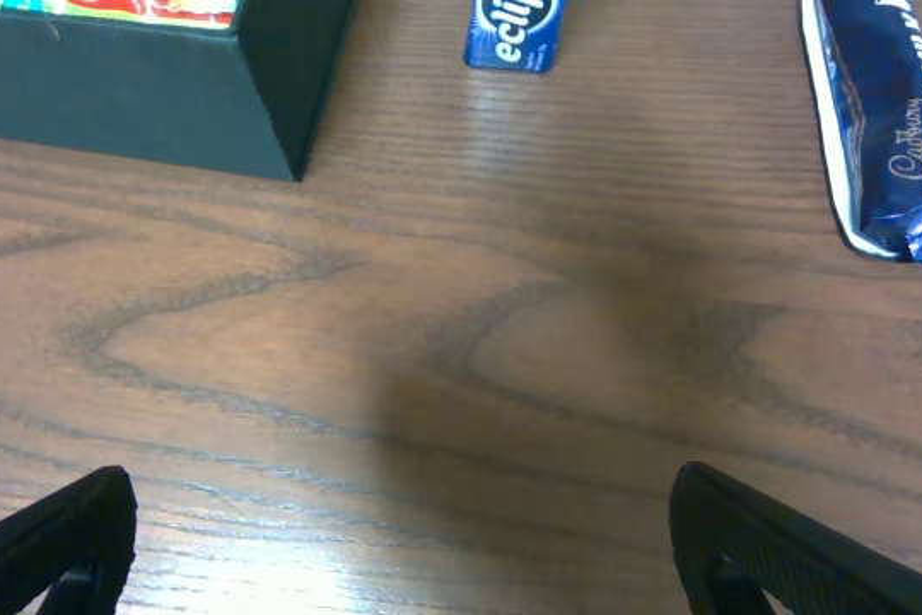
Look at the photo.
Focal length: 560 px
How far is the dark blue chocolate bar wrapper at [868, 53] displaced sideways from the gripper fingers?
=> 0.183 metres to the right
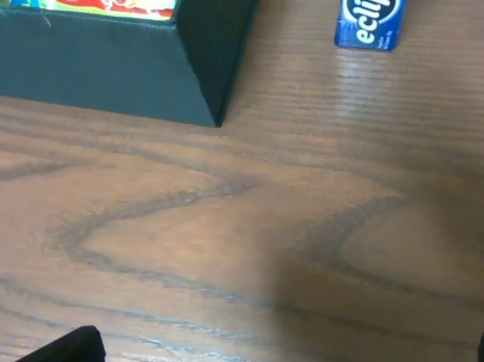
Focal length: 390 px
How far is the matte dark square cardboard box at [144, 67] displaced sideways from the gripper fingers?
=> 0.070 metres to the left
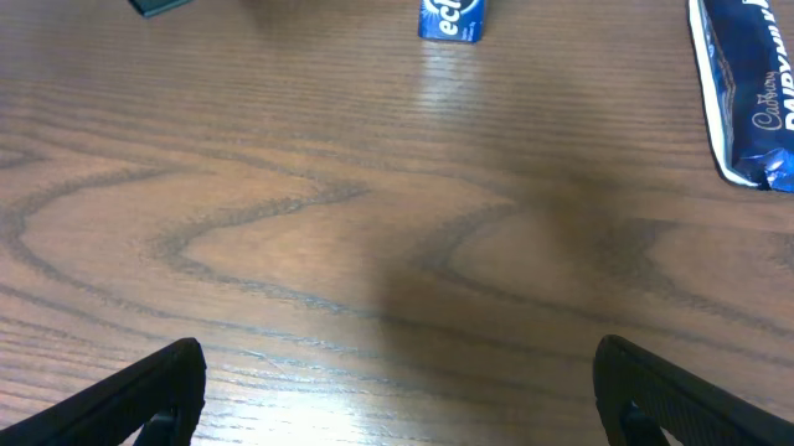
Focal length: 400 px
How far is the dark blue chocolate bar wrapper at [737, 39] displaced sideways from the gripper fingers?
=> 0.183 metres to the right
